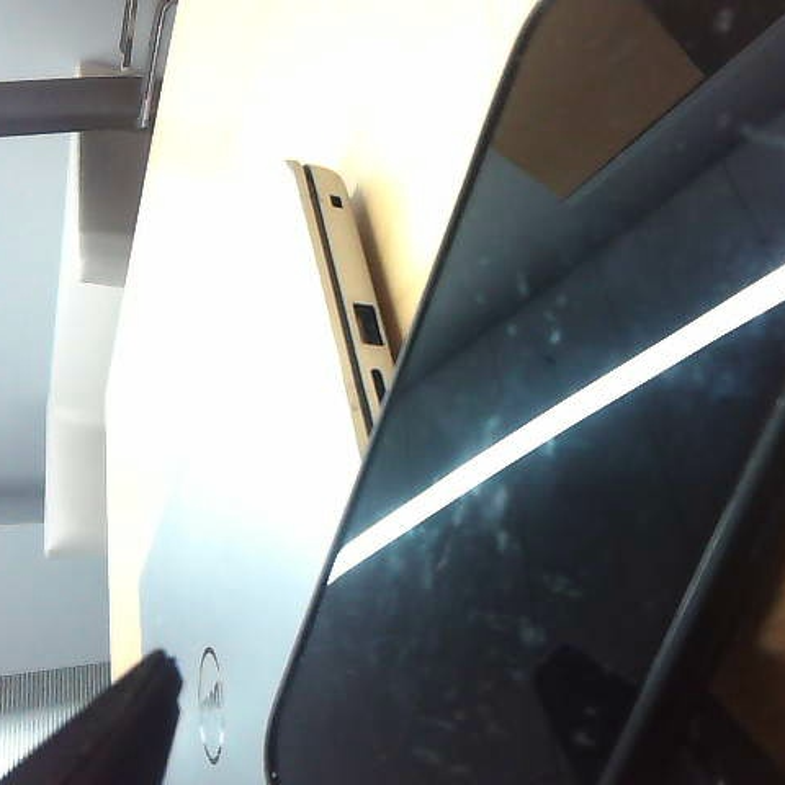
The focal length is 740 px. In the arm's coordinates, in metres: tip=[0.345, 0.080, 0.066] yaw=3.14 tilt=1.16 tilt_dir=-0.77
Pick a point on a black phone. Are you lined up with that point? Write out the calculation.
Black phone: pixel (653, 260)
Where the gripper would land if lowered straight down: (519, 667)
Gap right in the image ≈ 0.021 m
Gap up in the image ≈ 0.055 m
Image right, in the arm's axes = (cos(yaw), sin(yaw)) = (cos(3.14), sin(3.14)) = (-1.000, 0.002)
Image up, in the arm's axes = (-sin(yaw), cos(yaw)) = (-0.002, -1.000)
Move = gap right × image right + gap up × image up = 0.021 × (-1.000, 0.002) + 0.055 × (-0.002, -1.000) = (-0.021, -0.055) m
Goal = tip + move = (0.345, 0.080) + (-0.021, -0.055) = (0.324, 0.025) m
Length of the move = √((-0.021)² + (-0.055)²) = 0.059 m
Lined up (within 0.02 m)? 0.059 ≥ 0.02, so no
